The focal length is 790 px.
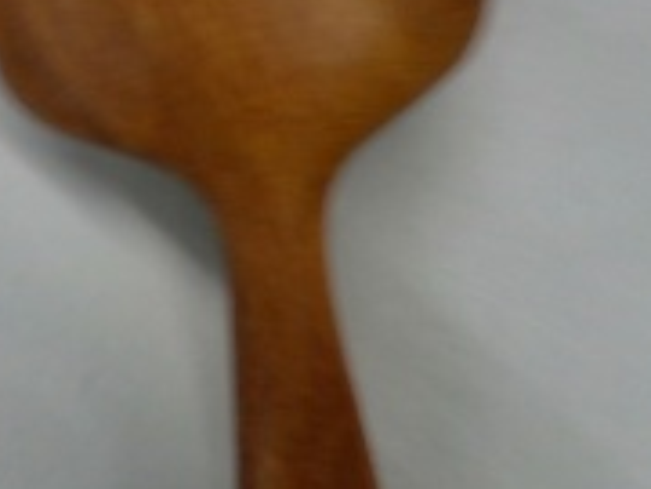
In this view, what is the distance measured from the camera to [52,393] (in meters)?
0.144

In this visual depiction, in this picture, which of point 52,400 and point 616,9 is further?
point 616,9

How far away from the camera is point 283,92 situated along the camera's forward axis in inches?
5.06

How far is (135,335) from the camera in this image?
147 mm

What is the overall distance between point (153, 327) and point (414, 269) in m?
0.052

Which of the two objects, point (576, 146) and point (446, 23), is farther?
point (576, 146)

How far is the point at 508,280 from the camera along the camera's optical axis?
0.158 meters

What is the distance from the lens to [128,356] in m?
0.146

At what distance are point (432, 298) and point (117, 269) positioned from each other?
0.200 feet

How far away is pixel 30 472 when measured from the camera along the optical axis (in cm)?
14.2

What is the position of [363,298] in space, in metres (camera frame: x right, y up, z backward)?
(0.007, -0.011, -0.154)

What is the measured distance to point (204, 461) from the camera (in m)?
0.147

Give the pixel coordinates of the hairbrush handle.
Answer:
(301, 432)

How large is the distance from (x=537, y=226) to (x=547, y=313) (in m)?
0.017

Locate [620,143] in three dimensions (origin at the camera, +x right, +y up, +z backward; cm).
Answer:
(5.8, 2.0, -16.3)

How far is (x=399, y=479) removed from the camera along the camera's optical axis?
0.500 ft
